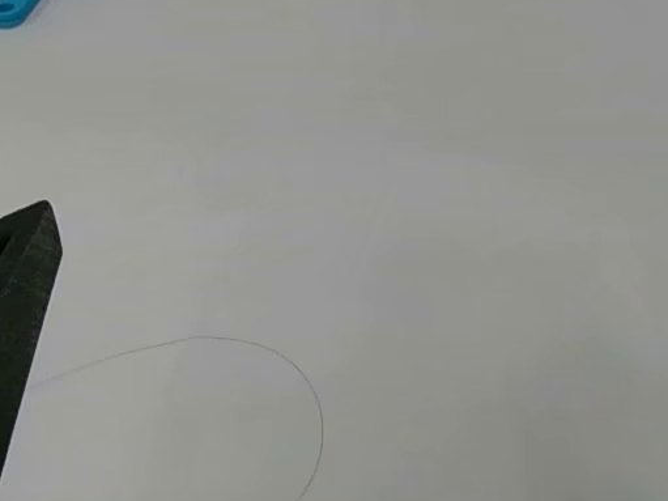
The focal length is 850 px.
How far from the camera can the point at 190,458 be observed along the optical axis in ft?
0.839

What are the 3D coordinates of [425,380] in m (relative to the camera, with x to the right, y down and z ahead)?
(0.030, 0.042, 0.279)

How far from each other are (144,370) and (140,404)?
0.014 metres

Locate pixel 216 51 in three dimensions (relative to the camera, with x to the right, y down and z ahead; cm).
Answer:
(-6.0, -10.1, 43.1)

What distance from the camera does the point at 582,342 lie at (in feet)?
0.958

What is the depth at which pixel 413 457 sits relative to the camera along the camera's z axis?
0.843ft

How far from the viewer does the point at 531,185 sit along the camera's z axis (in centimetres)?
35.6

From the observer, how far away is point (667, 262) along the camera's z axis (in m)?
0.323

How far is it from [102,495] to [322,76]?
0.783ft

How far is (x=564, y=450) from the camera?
0.259m

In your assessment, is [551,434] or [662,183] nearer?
[551,434]

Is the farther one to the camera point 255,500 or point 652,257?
point 652,257

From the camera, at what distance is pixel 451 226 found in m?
0.335

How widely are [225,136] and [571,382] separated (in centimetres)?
18.5

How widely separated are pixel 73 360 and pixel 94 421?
0.089 ft

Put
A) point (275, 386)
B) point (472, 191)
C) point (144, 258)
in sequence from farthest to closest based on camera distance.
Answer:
point (472, 191)
point (144, 258)
point (275, 386)

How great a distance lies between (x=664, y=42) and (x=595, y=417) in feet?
0.846

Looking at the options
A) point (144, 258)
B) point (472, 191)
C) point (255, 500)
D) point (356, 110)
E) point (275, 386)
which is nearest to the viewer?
point (255, 500)

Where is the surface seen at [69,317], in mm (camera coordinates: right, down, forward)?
(-93, 23, 296)

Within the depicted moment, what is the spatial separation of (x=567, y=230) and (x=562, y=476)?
114 mm

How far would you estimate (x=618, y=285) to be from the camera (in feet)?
1.028

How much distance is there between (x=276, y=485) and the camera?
0.249 metres
